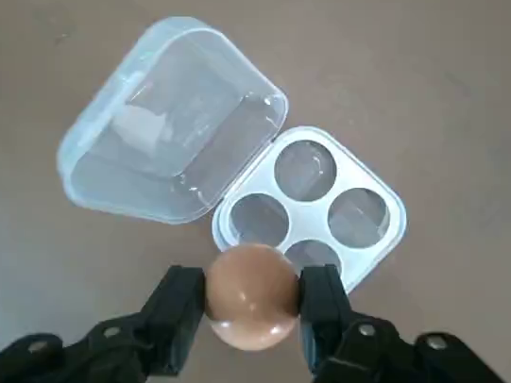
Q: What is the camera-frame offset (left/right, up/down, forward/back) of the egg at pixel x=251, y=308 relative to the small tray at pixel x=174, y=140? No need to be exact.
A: 0.05 metres right, then 0.06 metres down, then 0.09 metres back
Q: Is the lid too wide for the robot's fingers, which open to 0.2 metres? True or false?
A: false
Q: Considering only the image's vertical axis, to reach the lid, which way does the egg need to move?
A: up
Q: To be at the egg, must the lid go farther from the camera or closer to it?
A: closer
